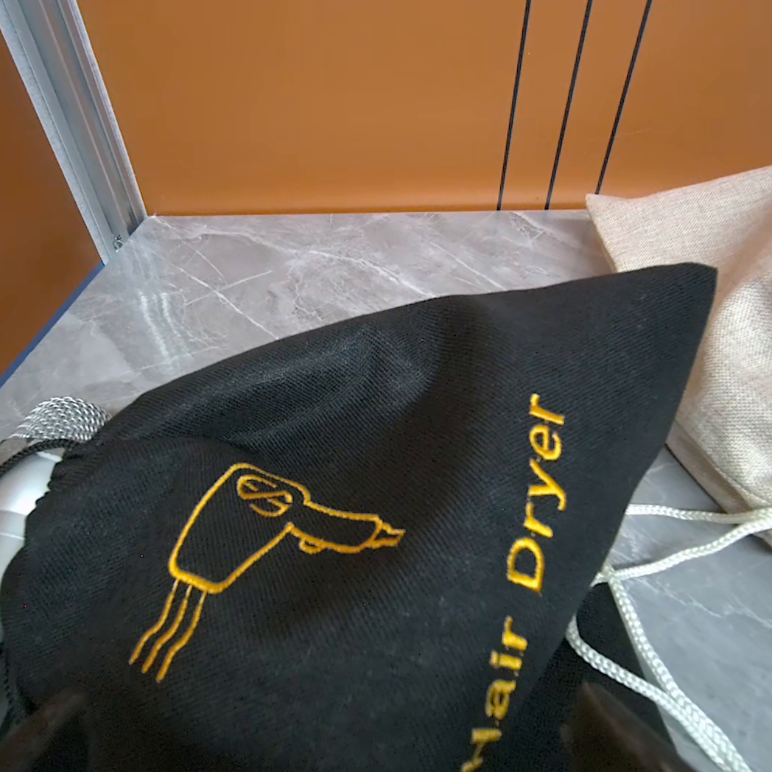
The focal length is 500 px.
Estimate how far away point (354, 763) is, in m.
0.10
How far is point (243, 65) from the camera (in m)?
0.37
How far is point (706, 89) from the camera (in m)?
0.34
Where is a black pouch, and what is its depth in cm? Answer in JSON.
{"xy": [305, 566], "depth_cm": 12.2}
